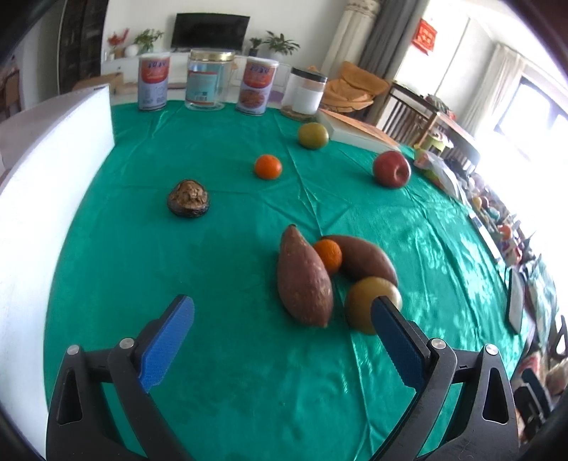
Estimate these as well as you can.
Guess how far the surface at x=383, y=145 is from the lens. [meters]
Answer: 0.443 meters, roughly.
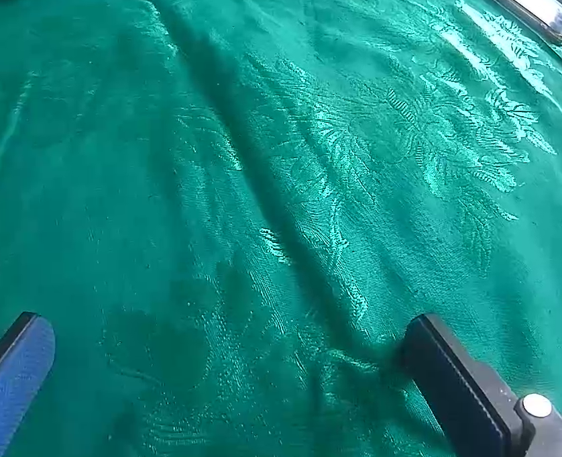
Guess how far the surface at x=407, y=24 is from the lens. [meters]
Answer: 0.216 meters, roughly.
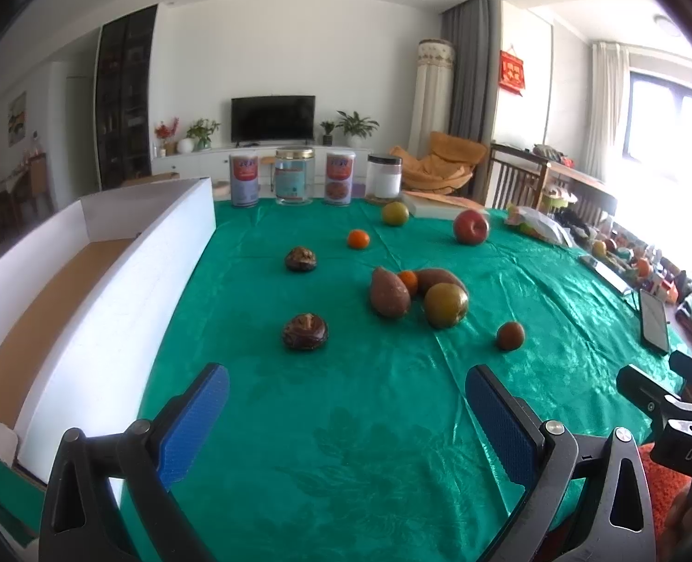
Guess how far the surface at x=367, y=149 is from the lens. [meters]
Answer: 2.783 meters, roughly.
